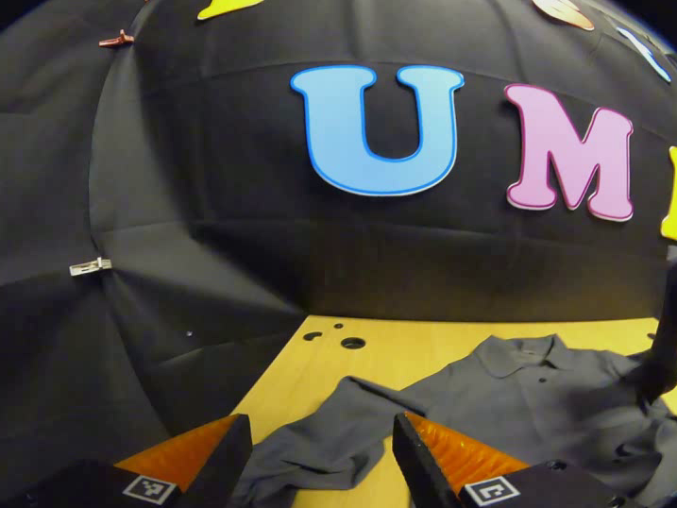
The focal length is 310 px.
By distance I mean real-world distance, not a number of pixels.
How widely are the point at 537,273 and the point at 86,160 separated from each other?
107.5 cm

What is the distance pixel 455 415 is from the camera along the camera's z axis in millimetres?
351

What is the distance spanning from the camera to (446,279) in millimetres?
638

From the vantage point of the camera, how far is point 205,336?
2.173 feet

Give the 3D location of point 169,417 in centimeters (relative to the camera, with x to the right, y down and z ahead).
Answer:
(-44.4, 47.7, 59.0)

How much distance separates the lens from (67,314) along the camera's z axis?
0.41 m

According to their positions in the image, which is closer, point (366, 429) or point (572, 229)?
point (366, 429)

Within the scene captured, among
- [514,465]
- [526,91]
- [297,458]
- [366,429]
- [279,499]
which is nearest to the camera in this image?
[514,465]

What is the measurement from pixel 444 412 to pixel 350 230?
1.404 ft

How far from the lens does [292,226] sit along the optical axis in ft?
2.11

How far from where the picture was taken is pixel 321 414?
0.34 metres

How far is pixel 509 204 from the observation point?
0.54 metres

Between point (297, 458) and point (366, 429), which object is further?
point (366, 429)

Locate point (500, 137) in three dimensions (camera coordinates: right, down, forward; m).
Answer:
(0.322, -0.271, 0.500)

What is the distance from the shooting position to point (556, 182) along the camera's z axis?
1.630 feet

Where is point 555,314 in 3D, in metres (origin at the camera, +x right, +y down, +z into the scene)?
(0.554, 0.156, 0.609)

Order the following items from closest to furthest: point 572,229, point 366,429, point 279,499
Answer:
point 279,499 < point 366,429 < point 572,229

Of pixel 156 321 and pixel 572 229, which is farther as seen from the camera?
pixel 156 321

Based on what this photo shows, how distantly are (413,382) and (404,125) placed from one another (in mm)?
526

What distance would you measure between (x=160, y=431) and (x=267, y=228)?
2.213 feet

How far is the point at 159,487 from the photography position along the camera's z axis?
0.169 ft

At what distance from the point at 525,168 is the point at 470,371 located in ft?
1.50

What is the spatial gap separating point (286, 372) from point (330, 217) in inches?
14.02
